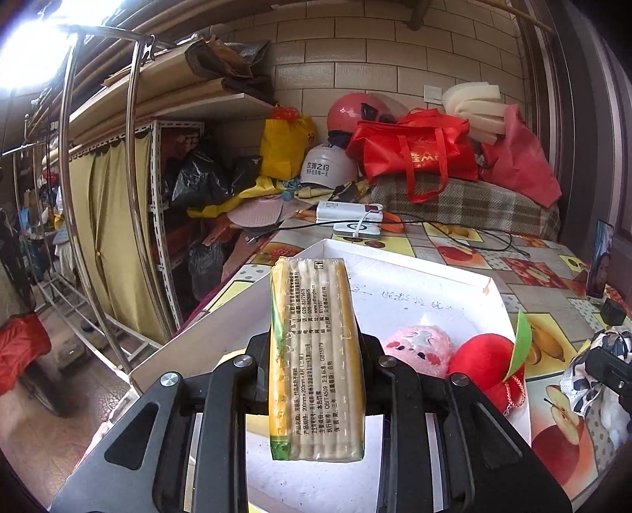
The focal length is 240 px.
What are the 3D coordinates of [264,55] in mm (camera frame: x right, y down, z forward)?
(-228, -960, 840)

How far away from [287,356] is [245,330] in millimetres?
166

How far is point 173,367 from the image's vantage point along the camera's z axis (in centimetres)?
14.5

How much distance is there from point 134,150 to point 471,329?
83.4 centimetres

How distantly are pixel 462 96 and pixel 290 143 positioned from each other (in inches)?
24.89

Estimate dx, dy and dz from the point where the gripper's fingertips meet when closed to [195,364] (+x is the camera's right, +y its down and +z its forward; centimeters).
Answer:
(-9.3, 5.0, 3.5)

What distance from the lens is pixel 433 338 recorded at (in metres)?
0.156

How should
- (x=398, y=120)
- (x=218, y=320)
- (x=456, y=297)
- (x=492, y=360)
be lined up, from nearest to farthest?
(x=492, y=360), (x=218, y=320), (x=456, y=297), (x=398, y=120)

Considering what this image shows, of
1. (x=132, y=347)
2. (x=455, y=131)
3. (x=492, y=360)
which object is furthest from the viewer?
(x=132, y=347)

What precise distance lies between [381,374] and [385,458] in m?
0.031

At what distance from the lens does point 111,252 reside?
2.854ft

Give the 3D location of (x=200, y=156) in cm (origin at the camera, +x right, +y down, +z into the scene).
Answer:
(-42.5, -38.4, 79.1)

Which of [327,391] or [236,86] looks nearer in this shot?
[327,391]

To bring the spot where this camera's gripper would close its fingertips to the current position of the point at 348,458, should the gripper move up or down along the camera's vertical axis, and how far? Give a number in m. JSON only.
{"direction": "down", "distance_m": 0.022}

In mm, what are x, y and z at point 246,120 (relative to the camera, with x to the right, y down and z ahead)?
(-300, -623, 946)

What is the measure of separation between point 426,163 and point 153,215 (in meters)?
0.939

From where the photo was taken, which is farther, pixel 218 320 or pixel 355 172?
pixel 355 172

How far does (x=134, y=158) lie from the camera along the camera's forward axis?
50.9 centimetres

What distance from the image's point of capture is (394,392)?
0.209ft

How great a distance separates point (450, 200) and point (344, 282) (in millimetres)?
724

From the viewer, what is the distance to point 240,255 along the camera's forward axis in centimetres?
81.6

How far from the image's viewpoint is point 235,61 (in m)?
0.624

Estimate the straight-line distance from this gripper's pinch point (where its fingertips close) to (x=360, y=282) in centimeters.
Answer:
19.8

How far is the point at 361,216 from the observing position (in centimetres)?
50.8

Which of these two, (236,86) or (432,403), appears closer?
(432,403)

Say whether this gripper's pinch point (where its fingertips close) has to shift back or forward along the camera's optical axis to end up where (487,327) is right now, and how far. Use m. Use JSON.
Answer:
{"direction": "forward", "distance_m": 0.087}

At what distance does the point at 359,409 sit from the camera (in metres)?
0.060
